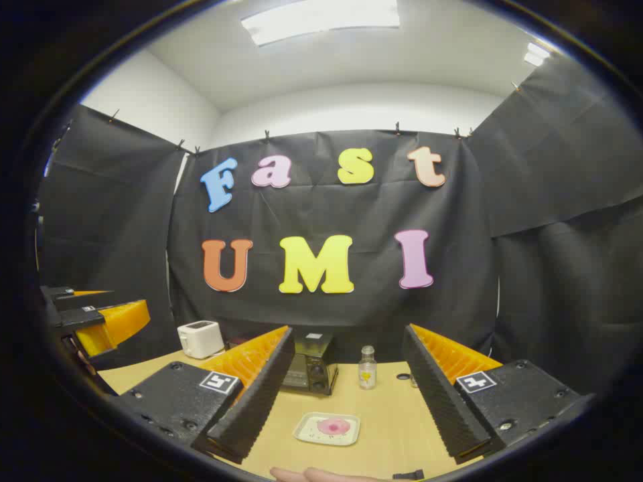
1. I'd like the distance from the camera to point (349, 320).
Approximately 92.2 centimeters.
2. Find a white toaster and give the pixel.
(200, 338)
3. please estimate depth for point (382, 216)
Approximately 99.5 centimeters.
